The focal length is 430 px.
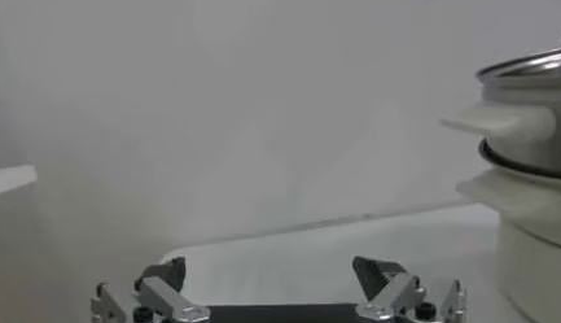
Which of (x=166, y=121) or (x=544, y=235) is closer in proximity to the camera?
(x=544, y=235)

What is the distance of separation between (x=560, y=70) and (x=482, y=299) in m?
0.24

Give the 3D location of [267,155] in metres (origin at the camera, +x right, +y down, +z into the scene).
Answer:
(-0.023, -0.010, 0.692)

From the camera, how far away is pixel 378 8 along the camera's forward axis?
63.1 cm

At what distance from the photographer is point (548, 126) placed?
302mm

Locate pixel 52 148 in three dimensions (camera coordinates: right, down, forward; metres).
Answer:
(-0.394, -0.022, 0.705)

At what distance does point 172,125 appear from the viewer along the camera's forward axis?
0.69 metres

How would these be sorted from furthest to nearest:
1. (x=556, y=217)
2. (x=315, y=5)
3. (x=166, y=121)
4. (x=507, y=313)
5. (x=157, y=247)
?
(x=157, y=247), (x=166, y=121), (x=315, y=5), (x=507, y=313), (x=556, y=217)

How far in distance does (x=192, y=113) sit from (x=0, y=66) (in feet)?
1.10

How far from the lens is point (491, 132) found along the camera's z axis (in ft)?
1.03

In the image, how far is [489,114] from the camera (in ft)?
1.09

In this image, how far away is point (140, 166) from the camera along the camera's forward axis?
0.71 m

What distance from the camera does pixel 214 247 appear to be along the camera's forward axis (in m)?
0.72

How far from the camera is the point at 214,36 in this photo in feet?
2.13

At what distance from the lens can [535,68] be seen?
459mm

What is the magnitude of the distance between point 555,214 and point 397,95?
1.230ft

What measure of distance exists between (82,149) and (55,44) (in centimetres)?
17.5

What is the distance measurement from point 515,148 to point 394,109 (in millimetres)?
329

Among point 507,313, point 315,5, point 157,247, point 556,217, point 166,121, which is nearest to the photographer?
point 556,217

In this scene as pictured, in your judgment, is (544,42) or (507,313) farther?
(544,42)

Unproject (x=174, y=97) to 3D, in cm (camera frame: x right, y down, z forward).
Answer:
(-17.2, -10.1, 67.6)

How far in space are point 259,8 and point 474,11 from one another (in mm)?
305
